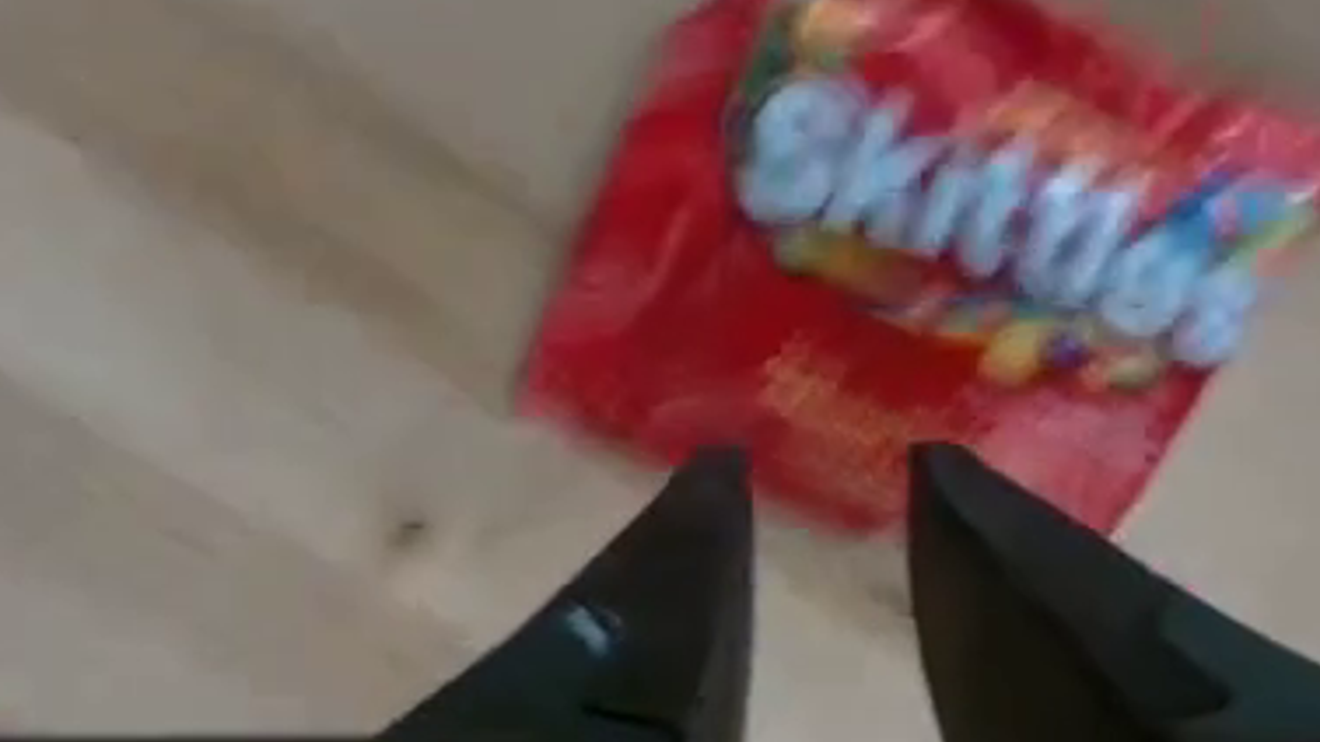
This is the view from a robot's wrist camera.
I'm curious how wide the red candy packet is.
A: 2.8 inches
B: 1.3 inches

A

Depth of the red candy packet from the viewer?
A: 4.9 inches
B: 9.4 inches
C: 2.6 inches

A

